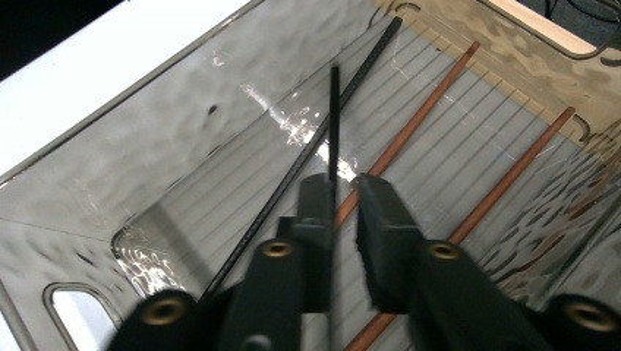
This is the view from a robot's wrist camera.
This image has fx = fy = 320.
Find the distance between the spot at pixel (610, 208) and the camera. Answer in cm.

Estimated at 10.1 centimeters.

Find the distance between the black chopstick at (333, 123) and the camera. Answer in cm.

Estimated at 19.5 centimeters.

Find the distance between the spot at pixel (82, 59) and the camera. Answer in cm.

Estimated at 23.1 centimeters.

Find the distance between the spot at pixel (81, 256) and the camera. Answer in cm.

Estimated at 14.9 centimeters.

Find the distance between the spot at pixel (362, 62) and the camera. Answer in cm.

Estimated at 21.1 centimeters.

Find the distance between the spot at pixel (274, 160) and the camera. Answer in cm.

Estimated at 19.2 centimeters.

